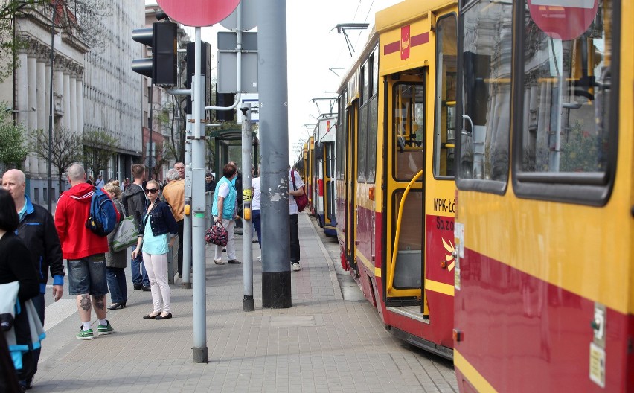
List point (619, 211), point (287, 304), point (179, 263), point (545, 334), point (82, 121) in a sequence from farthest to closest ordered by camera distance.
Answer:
point (82, 121) → point (179, 263) → point (287, 304) → point (545, 334) → point (619, 211)

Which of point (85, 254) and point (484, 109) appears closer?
point (484, 109)

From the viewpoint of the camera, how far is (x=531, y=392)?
10.5 ft

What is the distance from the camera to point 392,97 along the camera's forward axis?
7781 mm

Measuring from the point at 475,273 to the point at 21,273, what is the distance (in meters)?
2.86

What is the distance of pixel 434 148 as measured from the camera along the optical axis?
682 centimetres

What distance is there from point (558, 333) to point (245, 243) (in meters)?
7.81

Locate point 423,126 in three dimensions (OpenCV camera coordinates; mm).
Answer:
(890, -586, 7141)

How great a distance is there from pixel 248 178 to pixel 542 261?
7.86 m

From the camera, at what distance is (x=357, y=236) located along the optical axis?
32.9ft

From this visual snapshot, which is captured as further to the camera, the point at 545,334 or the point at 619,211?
the point at 545,334

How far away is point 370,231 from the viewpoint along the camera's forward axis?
8477 millimetres

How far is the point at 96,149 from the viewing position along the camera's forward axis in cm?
5419

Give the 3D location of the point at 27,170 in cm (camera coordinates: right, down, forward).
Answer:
(-1873, -171, 5534)

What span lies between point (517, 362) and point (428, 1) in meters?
4.11

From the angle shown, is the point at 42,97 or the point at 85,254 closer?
the point at 85,254

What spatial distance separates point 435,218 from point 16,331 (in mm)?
3167

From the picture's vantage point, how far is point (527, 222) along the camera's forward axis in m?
3.24

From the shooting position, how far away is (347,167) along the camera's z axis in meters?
11.7

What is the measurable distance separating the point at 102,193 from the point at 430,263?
361cm

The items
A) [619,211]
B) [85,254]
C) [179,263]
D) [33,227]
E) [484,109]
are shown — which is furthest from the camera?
[179,263]

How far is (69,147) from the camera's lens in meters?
48.3

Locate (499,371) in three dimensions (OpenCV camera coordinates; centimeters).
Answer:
(80, 76, 373)
